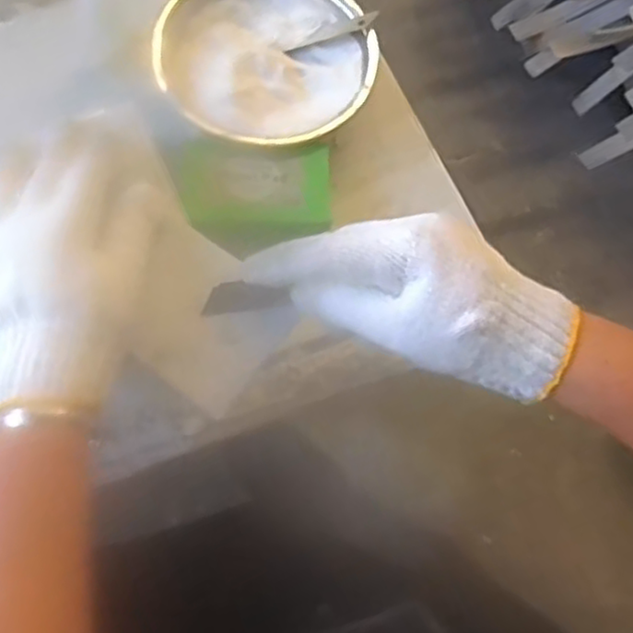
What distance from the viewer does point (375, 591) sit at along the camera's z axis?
0.595m

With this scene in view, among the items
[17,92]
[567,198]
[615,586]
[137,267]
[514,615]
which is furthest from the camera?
[567,198]

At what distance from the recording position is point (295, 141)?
0.434 m

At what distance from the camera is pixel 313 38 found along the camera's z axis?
1.556ft

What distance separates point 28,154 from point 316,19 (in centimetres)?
22.3

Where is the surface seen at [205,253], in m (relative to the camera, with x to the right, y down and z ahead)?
(-0.062, -0.035, 0.382)

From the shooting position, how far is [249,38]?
1.546 ft

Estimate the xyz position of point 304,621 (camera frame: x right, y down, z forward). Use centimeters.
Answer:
(-1.2, 23.4, 57.5)

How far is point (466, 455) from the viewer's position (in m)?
1.200

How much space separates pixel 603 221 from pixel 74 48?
4.309 feet

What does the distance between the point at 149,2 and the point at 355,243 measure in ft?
0.984

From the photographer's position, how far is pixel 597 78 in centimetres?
144.2

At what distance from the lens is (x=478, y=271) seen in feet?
1.120

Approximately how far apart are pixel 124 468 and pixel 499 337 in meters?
0.234

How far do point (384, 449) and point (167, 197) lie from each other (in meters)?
0.943

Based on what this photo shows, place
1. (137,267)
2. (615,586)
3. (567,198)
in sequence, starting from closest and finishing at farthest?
1. (137,267)
2. (615,586)
3. (567,198)

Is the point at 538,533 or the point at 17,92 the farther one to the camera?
the point at 538,533

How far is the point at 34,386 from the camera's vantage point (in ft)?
1.016

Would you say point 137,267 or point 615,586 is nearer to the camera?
point 137,267

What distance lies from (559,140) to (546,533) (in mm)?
781

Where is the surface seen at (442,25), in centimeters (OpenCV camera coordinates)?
(27.4, -63.9, 153.2)

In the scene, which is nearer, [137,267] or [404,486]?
[137,267]

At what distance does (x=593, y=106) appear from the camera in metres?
1.457
